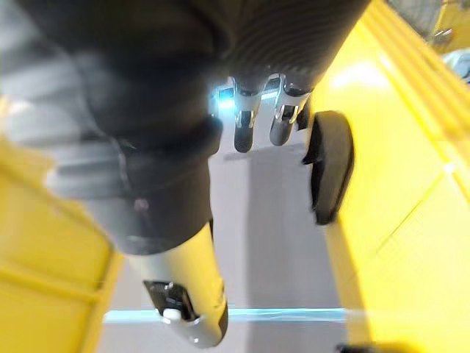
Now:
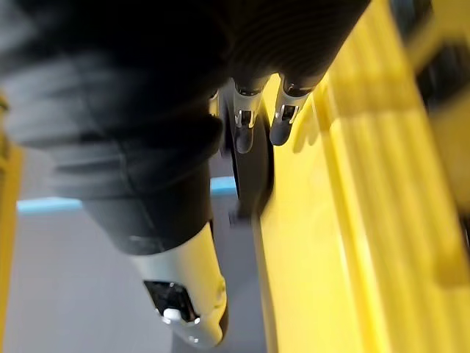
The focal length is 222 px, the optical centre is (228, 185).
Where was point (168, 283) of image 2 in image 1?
on the gripper
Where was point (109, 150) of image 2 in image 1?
on the gripper
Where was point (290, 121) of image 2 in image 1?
on the gripper
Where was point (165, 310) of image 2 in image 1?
on the gripper
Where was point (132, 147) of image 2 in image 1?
on the gripper
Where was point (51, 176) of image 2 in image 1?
on the gripper
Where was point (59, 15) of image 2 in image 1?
on the gripper
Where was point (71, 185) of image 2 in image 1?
on the gripper
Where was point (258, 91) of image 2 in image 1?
on the gripper
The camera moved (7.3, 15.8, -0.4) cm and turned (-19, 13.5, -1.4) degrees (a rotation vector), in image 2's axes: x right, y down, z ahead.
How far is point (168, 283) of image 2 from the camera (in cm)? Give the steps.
Same point in image 1: it moves with the camera, so can't triangulate
Depth: about 9.8 cm
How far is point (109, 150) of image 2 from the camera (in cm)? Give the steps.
Same point in image 1: it moves with the camera, so can't triangulate
Depth: about 5.9 cm
